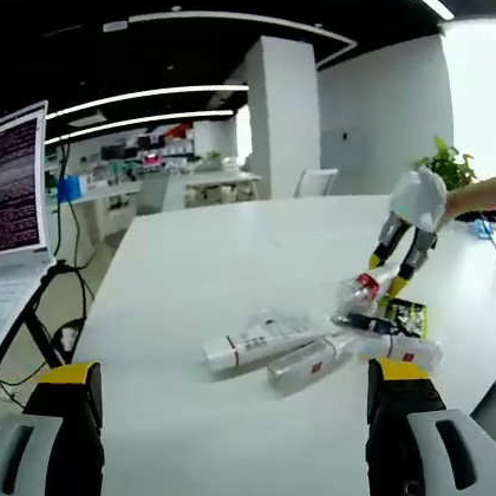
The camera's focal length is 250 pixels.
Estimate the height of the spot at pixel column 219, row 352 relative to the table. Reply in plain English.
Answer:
The spot at pixel column 219, row 352 is 1.2 inches above the table.
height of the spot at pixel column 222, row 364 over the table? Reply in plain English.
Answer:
Measured up from the table, the spot at pixel column 222, row 364 is at 0.7 inches.
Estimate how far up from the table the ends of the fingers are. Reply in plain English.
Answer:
The fingertips are 5.7 inches off the table.
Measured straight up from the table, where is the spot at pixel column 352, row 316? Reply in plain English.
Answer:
Measured up from the table, the spot at pixel column 352, row 316 is at 0.7 inches.
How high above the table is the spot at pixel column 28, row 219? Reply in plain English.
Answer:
Relative to the table, the height of the spot at pixel column 28, row 219 is 7.8 inches.
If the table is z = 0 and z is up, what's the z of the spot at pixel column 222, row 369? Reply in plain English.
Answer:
Relative to the table, the height of the spot at pixel column 222, row 369 is 0.0 inches.
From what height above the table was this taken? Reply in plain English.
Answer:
The lens's height over the table is 9.4 inches.
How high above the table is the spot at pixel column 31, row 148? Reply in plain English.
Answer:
Measured up from the table, the spot at pixel column 31, row 148 is at 11.9 inches.
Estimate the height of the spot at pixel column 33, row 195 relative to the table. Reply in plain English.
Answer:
Relative to the table, the height of the spot at pixel column 33, row 195 is 9.1 inches.
